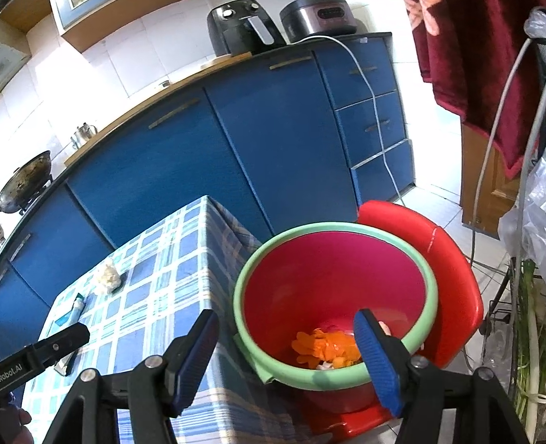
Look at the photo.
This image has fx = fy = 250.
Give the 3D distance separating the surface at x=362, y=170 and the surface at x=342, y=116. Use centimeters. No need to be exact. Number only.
24

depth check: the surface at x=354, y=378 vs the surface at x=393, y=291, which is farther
surface at x=393, y=291

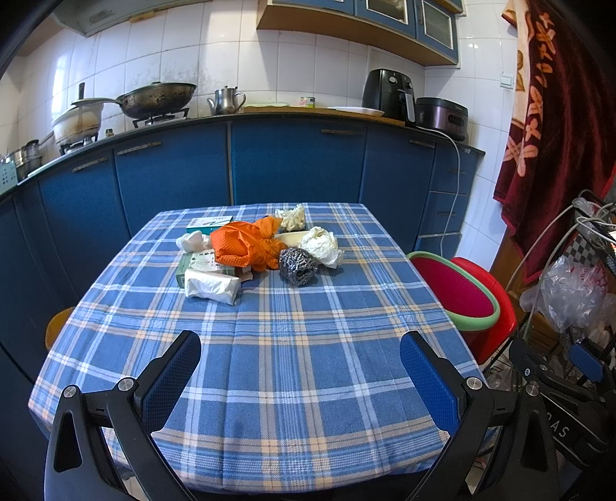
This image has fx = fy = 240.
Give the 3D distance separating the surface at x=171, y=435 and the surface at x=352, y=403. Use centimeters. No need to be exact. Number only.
17

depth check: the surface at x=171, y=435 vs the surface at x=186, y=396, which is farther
surface at x=186, y=396

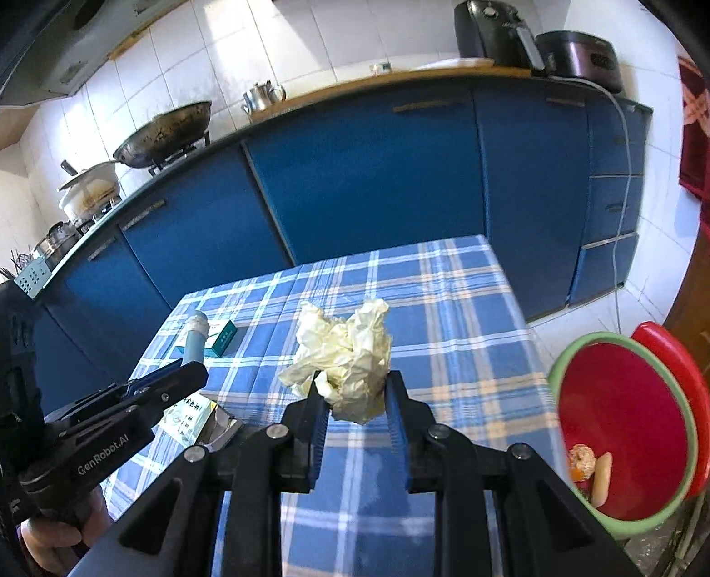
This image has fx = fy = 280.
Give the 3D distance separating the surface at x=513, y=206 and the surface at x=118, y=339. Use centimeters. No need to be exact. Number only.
125

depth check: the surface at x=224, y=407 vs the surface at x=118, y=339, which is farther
surface at x=118, y=339

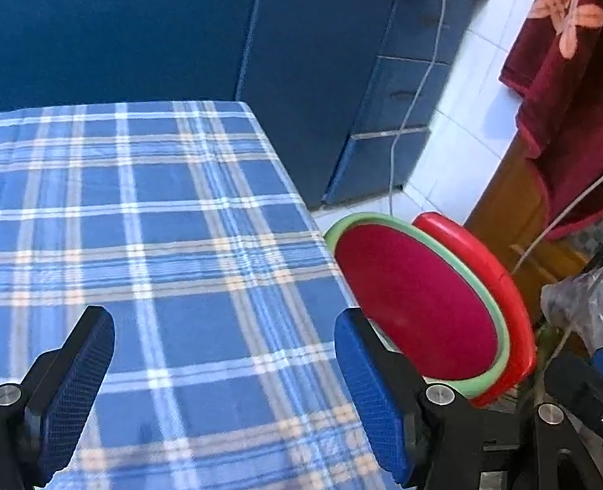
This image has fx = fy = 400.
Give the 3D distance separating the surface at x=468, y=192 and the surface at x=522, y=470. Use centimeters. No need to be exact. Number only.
134

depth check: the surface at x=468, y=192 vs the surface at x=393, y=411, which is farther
surface at x=468, y=192

